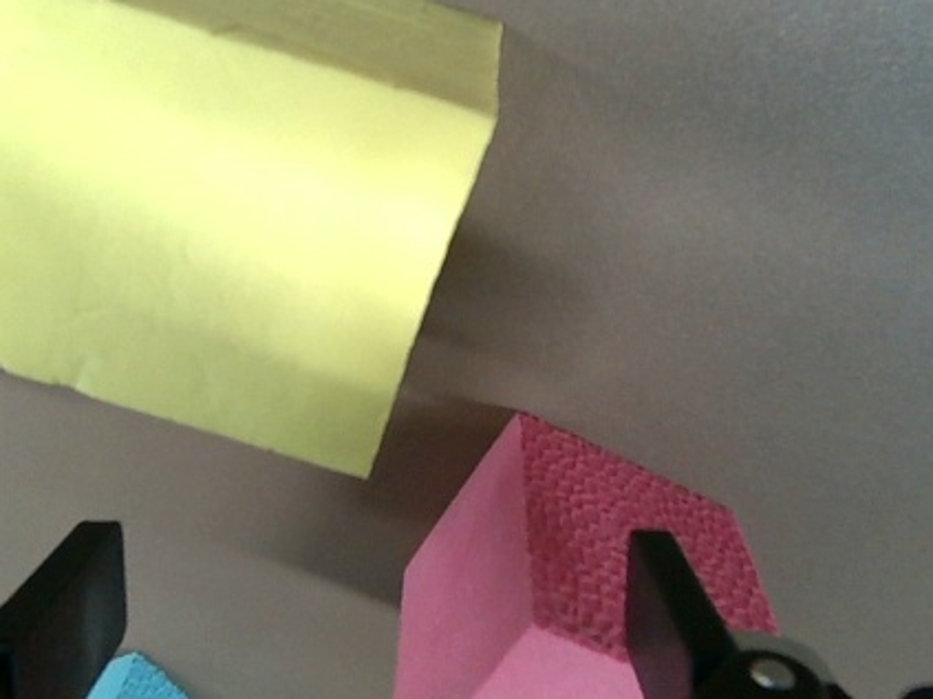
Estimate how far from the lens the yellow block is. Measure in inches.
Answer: 4.3 inches
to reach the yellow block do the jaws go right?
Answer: no
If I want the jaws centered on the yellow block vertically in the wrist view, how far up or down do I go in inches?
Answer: up by 2.9 inches
